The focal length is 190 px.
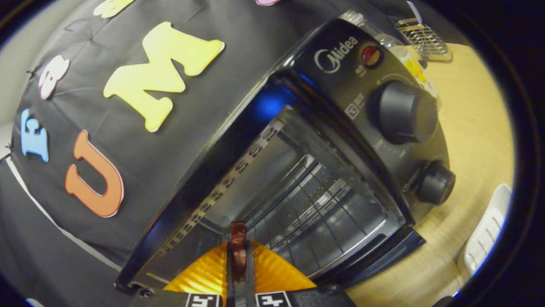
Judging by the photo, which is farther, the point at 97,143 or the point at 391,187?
the point at 97,143

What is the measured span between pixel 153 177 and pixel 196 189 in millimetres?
480

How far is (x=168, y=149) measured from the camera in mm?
462

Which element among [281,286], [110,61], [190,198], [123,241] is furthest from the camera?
[123,241]

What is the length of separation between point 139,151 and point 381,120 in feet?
1.89

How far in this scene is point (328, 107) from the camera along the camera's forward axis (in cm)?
7.7

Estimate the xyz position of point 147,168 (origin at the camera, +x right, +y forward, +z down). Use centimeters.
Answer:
(-36.5, 45.6, 4.6)

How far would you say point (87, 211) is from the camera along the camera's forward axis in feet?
1.27

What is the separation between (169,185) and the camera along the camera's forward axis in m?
0.47

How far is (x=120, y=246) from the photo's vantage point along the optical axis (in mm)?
431

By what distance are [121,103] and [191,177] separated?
21.85 inches

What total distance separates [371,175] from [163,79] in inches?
21.32

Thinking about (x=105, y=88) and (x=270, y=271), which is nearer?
(x=270, y=271)

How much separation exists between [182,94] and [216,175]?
451mm

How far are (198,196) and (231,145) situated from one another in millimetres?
38

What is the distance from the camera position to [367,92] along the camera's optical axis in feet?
0.24

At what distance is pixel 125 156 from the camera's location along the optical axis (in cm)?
43.8

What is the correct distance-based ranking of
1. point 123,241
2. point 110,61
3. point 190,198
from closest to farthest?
point 190,198 → point 110,61 → point 123,241

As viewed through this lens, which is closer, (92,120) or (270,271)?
(270,271)

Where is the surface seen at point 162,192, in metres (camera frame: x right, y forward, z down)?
(-0.320, 0.466, 0.126)

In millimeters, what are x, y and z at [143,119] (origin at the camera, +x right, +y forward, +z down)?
(-361, 434, -122)

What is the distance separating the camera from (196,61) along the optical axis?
422 mm

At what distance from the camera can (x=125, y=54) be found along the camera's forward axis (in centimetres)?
37.1
